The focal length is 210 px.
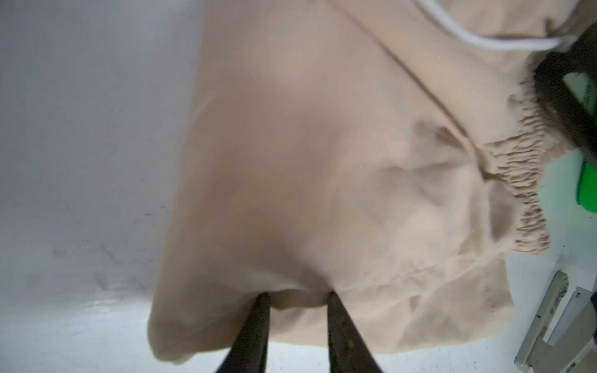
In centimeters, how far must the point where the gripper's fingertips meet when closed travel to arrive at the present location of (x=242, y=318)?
2.8

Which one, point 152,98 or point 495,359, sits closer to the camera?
point 152,98

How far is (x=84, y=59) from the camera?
7.7 cm

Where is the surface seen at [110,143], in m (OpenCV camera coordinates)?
(-0.074, -0.014, 0.084)

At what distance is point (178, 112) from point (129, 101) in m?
0.017

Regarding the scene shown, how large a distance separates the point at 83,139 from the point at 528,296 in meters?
0.479

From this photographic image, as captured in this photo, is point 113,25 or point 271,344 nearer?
point 113,25

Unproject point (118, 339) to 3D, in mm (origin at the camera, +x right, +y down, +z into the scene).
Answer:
(-81, 67, 95)

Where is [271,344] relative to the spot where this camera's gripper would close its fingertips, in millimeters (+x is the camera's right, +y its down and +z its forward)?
(-15, 42, 35)

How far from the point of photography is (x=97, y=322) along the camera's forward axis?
3.58 inches

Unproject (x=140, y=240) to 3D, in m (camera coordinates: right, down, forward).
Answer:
(-0.070, 0.024, 0.093)

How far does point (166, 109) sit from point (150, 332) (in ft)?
0.292

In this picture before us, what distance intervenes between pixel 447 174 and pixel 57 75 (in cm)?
18.4

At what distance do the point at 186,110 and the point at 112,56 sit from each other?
0.029 m

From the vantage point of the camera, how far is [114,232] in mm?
89

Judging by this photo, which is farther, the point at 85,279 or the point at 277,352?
the point at 277,352

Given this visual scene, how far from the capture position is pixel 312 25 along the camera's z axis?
8.9cm

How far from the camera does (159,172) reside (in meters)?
0.092

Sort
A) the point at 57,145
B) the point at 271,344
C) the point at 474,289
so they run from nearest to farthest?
the point at 57,145
the point at 271,344
the point at 474,289

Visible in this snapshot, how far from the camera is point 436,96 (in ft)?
0.378

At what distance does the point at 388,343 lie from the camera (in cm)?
14.9

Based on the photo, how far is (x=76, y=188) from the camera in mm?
82

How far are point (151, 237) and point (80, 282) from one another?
0.029 m

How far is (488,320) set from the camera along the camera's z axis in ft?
0.612

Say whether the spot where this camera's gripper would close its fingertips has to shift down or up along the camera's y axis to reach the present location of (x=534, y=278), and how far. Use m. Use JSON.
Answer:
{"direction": "down", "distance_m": 0.074}

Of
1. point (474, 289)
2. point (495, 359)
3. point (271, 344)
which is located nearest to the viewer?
point (271, 344)

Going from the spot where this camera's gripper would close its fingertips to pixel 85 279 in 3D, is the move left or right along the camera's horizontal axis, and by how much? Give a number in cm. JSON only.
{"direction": "left", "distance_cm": 8.7}
